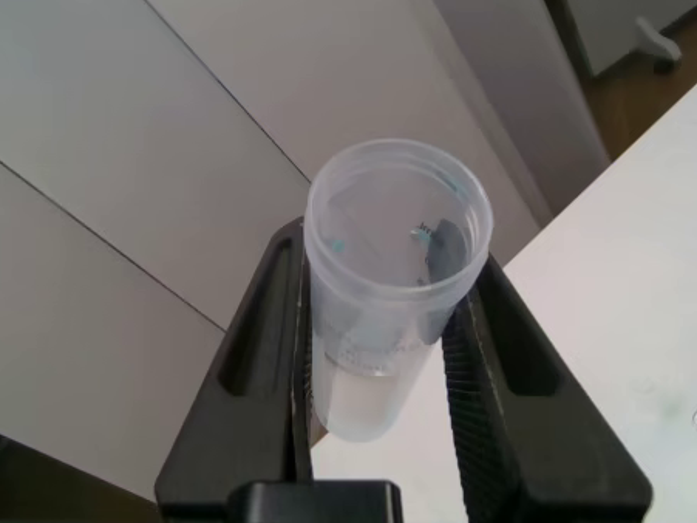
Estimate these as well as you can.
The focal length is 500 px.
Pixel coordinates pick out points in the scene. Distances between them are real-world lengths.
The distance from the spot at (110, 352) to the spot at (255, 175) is 473 mm.
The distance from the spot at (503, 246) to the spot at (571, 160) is 298 mm.
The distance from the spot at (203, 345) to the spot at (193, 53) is 637 mm.
